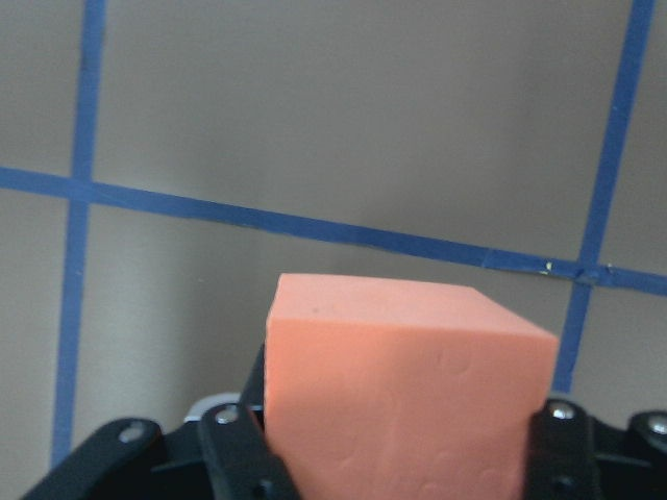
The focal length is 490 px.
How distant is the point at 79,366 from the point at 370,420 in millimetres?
188

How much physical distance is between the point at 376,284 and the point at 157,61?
0.15m

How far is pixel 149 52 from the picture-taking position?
22.6cm

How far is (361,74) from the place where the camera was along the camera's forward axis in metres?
0.23

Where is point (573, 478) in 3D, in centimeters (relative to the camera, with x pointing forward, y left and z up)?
(8.7, -4.2, -4.1)

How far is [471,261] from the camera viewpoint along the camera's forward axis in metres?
0.24

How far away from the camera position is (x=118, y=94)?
22.7 centimetres

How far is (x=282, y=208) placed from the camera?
9.21 inches

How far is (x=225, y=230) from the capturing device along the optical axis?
0.768ft

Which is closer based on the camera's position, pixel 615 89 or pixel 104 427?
pixel 104 427

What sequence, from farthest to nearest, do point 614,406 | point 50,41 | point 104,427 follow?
point 614,406
point 50,41
point 104,427

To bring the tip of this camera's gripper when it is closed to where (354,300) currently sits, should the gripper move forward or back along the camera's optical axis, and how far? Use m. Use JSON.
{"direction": "back", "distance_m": 0.028}

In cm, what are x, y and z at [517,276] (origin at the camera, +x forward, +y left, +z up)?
(23.9, -8.6, -1.4)

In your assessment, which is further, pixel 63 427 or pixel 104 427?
pixel 63 427

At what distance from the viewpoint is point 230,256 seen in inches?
9.26

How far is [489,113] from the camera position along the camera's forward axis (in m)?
0.23

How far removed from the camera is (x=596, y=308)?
241mm

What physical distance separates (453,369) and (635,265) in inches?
6.99

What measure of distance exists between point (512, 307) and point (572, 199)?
0.06 m

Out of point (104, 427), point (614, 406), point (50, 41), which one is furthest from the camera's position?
point (614, 406)

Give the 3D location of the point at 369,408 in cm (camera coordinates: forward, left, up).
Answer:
(10.9, -0.6, -3.6)

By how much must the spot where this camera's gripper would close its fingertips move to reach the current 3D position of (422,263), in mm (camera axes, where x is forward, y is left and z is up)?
(78, -28, 32)

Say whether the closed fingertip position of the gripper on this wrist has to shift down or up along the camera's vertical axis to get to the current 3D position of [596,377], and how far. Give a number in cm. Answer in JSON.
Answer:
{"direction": "down", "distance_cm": 2.6}

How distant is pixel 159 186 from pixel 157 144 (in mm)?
20

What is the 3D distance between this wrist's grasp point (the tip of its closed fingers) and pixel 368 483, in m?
0.05

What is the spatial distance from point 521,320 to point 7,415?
25.0cm
